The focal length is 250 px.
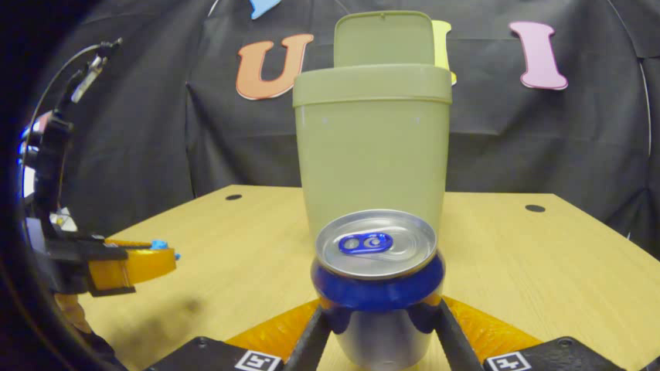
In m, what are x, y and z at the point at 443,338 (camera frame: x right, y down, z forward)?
(0.052, 0.088, 0.092)

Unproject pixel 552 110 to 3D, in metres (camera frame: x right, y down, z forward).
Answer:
(0.647, -0.278, 0.485)

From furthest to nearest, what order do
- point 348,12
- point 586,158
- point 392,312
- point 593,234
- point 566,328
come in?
point 348,12
point 586,158
point 593,234
point 566,328
point 392,312

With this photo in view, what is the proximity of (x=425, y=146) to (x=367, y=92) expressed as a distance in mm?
96

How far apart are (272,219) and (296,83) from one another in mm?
369

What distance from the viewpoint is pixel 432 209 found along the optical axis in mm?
289

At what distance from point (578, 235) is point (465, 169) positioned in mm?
422

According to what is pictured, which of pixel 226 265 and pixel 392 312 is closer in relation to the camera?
pixel 392 312

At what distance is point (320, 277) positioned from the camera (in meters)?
0.105

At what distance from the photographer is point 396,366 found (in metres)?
0.107

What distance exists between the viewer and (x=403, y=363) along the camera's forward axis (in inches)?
4.18

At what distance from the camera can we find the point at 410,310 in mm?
87

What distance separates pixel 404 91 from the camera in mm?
244

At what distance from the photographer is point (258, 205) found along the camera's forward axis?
0.680 metres

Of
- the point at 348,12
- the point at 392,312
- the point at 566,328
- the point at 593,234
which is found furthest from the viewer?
the point at 348,12

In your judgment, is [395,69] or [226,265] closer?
[395,69]

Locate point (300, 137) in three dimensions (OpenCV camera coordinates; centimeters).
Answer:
(-3.9, -6.7, 30.3)

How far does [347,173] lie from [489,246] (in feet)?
0.888

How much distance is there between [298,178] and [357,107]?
2.006 feet

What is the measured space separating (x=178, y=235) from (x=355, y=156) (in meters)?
0.465

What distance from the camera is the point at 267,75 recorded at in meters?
0.821

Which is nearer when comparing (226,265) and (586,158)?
(226,265)

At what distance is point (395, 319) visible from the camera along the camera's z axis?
0.286 ft
